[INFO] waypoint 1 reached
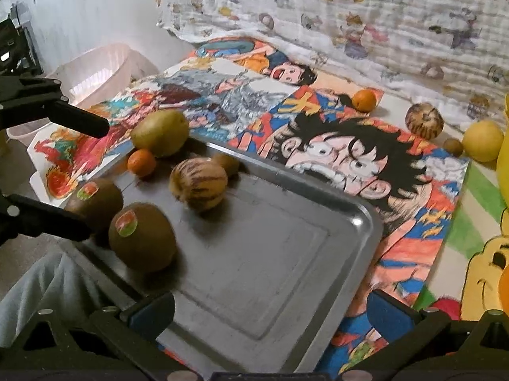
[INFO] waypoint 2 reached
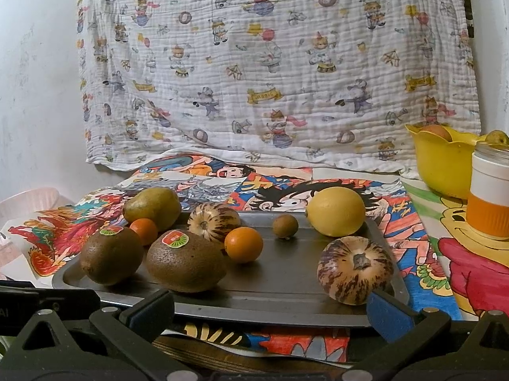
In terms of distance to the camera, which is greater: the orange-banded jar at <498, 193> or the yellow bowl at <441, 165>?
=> The yellow bowl, I'd say.
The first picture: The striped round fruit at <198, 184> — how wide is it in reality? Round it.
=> That'd be about 0.05 m.
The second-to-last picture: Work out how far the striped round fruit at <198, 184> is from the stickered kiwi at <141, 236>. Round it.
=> Around 0.07 m.
